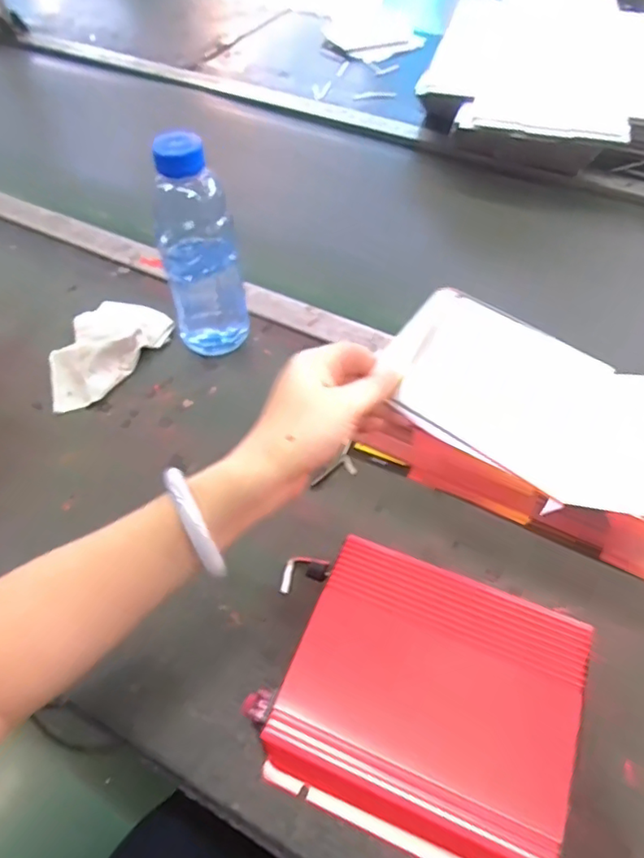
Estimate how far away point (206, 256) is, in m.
0.505
